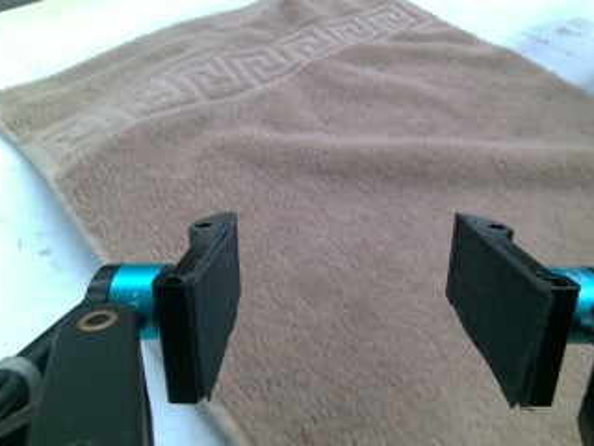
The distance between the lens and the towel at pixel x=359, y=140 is 25.5 centimeters.
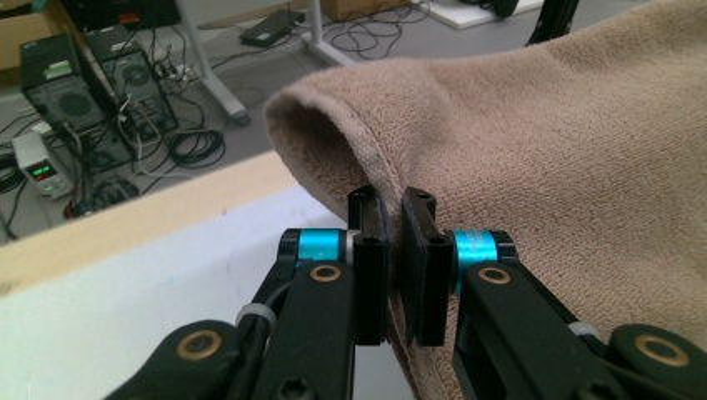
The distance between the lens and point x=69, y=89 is 116.9 centimeters.
